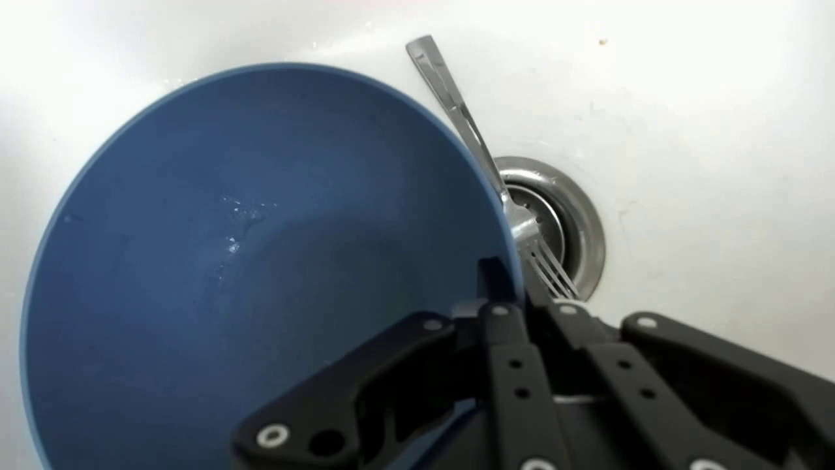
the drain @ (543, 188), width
3.8 centimeters

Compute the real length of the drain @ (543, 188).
9.0 centimeters

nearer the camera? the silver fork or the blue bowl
The blue bowl

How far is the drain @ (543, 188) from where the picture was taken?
31.9 centimeters

